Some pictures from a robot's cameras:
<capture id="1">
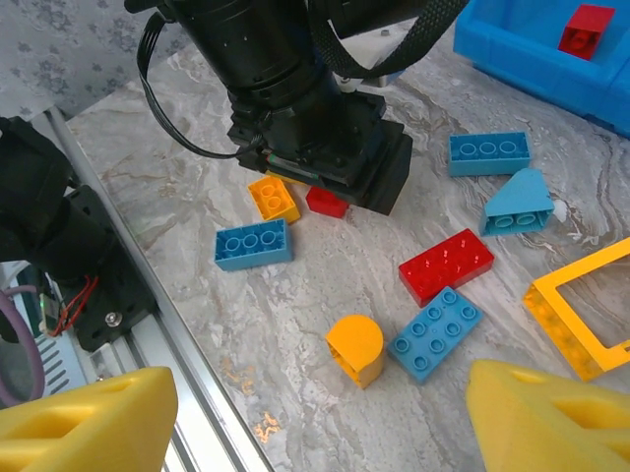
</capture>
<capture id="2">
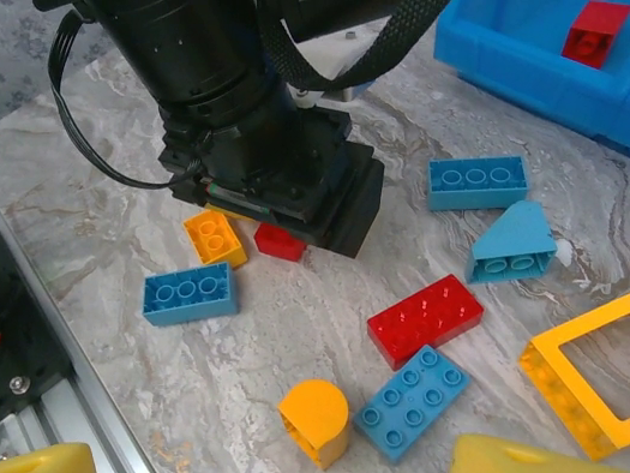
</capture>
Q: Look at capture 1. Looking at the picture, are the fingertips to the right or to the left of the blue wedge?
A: Left.
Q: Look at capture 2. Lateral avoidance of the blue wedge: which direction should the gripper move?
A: Left.
